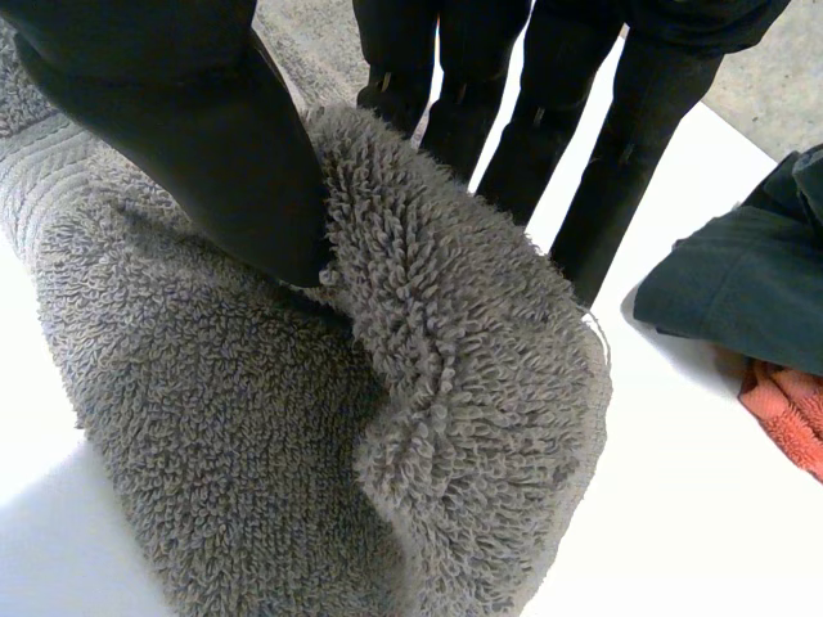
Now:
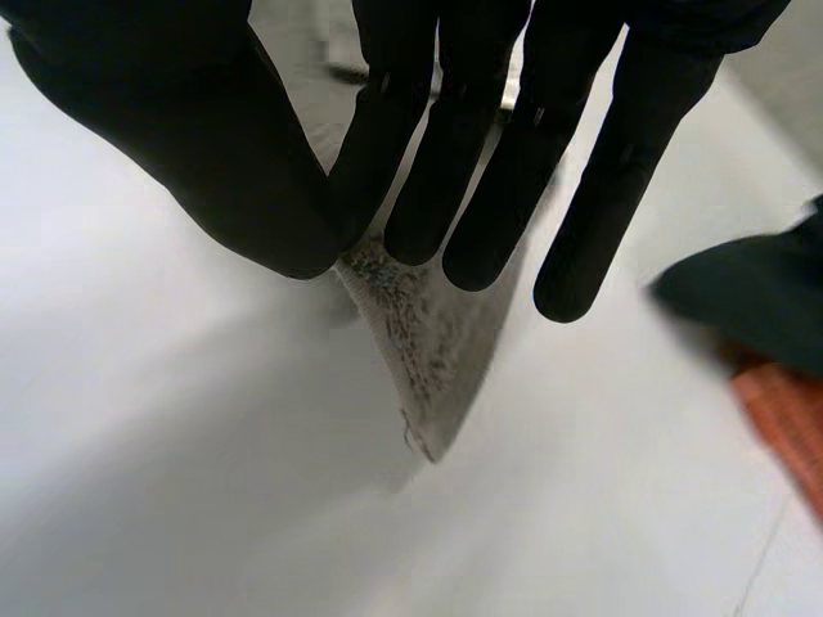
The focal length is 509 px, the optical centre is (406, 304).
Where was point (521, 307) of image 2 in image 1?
hidden
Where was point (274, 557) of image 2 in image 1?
out of view
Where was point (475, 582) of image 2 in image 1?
out of view
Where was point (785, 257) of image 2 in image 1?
[769, 240]
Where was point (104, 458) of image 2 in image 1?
out of view
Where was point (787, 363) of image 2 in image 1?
[818, 375]
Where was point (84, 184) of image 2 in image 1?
out of view
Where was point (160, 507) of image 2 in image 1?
out of view
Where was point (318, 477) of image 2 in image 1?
out of view
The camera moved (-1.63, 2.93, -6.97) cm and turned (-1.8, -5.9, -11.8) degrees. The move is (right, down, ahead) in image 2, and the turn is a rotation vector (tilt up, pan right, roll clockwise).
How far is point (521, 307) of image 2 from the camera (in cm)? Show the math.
In image 1: hidden, so can't triangulate
Depth ≈ 27.4 cm
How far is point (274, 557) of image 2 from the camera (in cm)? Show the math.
In image 1: out of view, so can't triangulate
Depth ≈ 17.6 cm
